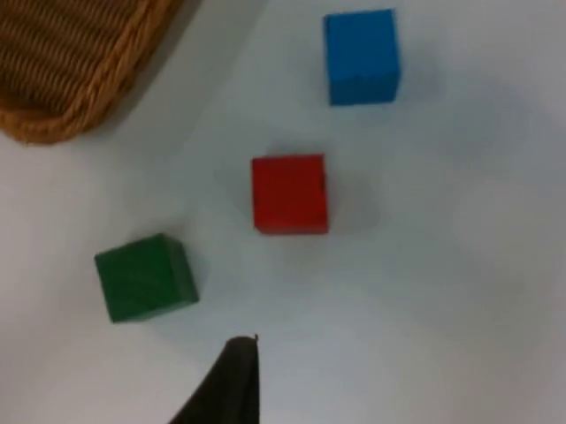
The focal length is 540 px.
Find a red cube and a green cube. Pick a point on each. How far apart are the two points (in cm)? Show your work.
Red cube: at (289, 183), depth ≈ 35.8 cm
Green cube: at (146, 277), depth ≈ 35.6 cm
Difference in the image plane ≈ 11.3 cm
Depth difference = 35.8 − 35.6 = 0.2 cm
Straight-line distance = √(difference in the image plane² + depth difference²) = √(11.3² + 0.2²) = 11.3 cm
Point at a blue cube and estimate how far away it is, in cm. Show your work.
Pixel: (363, 55)
Edge pixels: (326, 60), (398, 55)
Apparent span = √((398 − 326)² + (60 − 55)²) = 72 px
True span ≈ 4.9 cm
Depth = focal length × true span ÷ apparent span = 540 × 4.9 ÷ 72 = 36.8 cm
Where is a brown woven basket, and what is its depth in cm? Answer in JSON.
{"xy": [73, 55], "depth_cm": 43.2}
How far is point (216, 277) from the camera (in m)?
0.401
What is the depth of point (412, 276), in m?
0.388
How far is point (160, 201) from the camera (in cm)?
41.6
